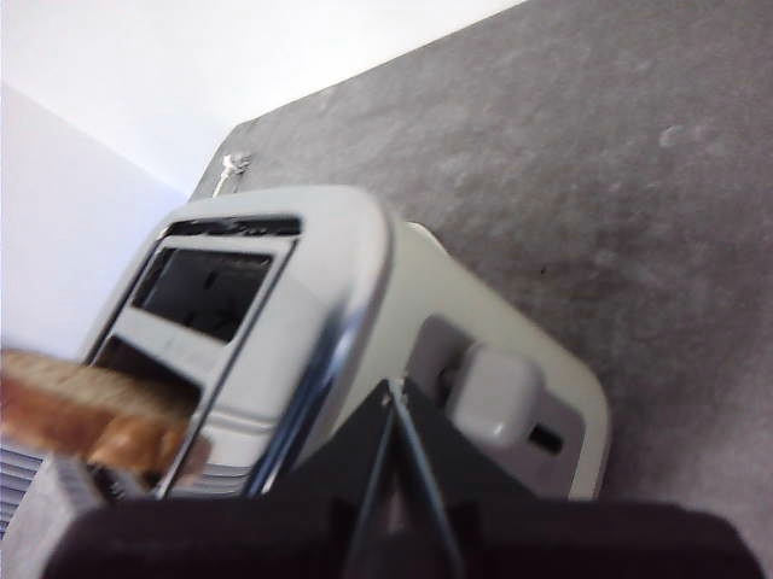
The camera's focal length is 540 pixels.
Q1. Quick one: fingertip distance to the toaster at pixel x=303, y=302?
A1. 2.3 inches

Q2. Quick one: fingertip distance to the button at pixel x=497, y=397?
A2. 2.0 inches

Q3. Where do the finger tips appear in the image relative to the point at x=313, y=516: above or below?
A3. above

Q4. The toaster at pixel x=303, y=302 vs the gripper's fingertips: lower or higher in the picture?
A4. higher

